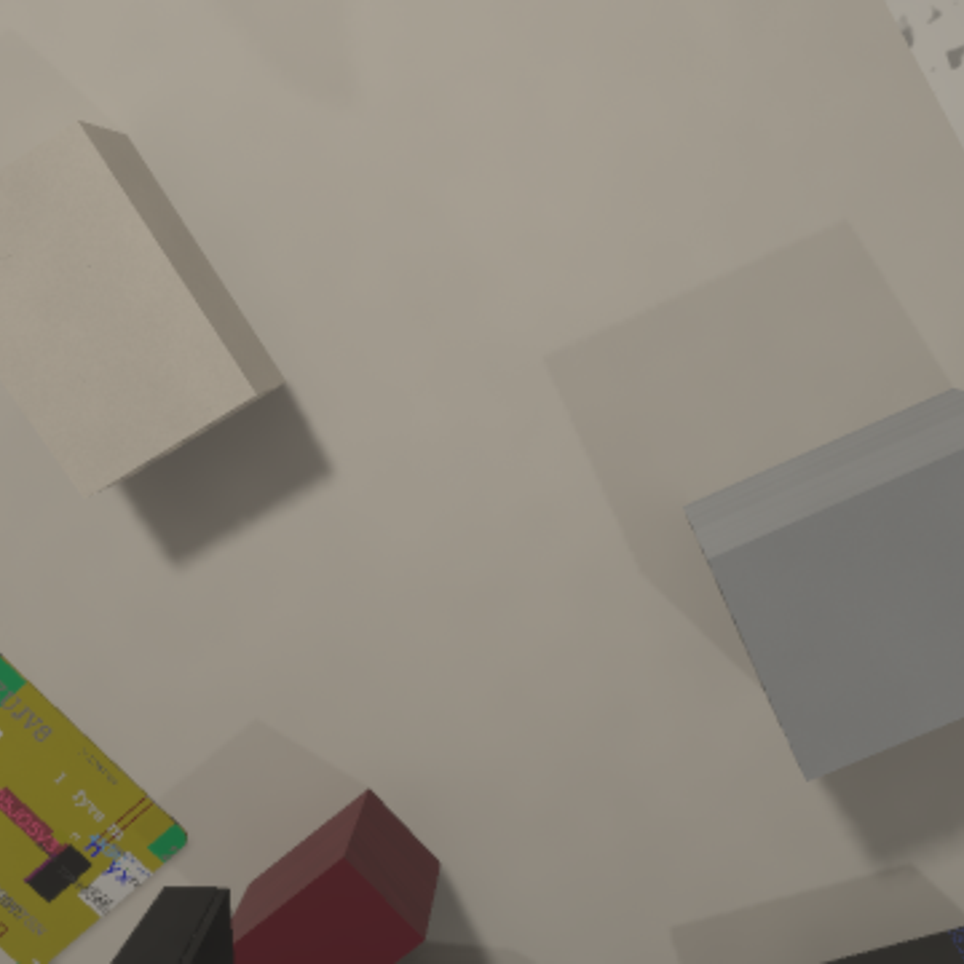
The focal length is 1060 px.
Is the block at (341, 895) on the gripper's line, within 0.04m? no
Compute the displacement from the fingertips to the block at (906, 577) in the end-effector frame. 0.052m to the right; 0.013m up; 0.086m forward
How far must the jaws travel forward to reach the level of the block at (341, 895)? 0.096m
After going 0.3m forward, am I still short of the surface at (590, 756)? no
